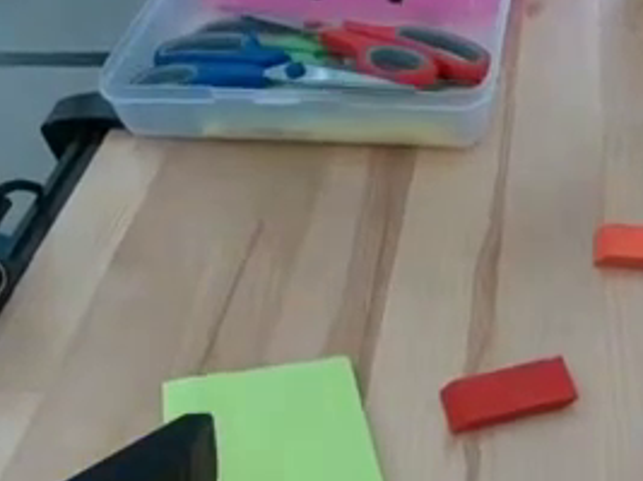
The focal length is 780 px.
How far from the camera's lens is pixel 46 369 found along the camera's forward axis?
1.141 feet

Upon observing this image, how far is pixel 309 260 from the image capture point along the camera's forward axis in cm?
36.8

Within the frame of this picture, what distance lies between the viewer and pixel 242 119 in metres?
0.42

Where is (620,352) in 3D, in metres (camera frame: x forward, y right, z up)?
(0.303, 0.120, -0.045)

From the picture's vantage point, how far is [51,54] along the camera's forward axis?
2.19m

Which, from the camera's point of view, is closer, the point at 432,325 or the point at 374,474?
the point at 374,474

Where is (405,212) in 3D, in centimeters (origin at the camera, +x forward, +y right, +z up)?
(38.0, 4.1, 1.3)

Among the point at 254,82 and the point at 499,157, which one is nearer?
the point at 499,157

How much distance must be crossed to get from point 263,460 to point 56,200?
0.712 ft

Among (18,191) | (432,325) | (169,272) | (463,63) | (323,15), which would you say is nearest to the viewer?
(432,325)

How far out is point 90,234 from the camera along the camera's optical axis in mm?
407

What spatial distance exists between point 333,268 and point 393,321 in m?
0.04

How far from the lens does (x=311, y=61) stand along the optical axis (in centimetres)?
43.6

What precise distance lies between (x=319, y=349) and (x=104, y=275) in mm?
120

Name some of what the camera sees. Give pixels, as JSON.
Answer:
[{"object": "clear box", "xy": [314, 78]}]

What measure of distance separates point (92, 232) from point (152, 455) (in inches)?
13.18

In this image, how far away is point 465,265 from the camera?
1.146 ft

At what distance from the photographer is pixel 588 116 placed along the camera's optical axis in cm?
40.8
